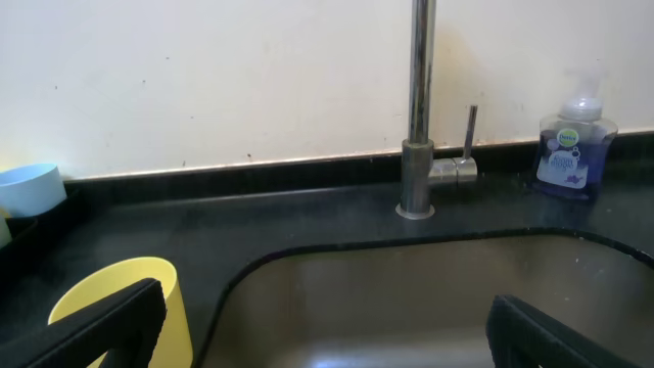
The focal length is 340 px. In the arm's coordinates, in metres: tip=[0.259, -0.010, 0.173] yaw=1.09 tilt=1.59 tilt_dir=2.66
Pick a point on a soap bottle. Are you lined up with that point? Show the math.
Soap bottle: at (575, 148)
Spot straight below the gripper: below the picture
Offset right in the picture ≈ 0.284 m
Offset up in the picture ≈ 0.310 m
Picture right, in the arm's axes = (cos(yaw), sin(yaw)) = (cos(1.09), sin(1.09)) = (0.462, 0.887)
Picture up, in the arm's axes = (-sin(yaw), cos(yaw)) = (-0.887, 0.462)
Move = offset right × picture right + offset up × picture up = 0.284 × (0.462, 0.887) + 0.310 × (-0.887, 0.462) = (-0.144, 0.395) m
Goal = tip + move = (0.259, -0.010) + (-0.144, 0.395) = (0.115, 0.385) m
Length of the move = √((-0.144)² + 0.395²) = 0.420 m
Lined up (within 0.02 m)? 0.420 ≥ 0.02, so no
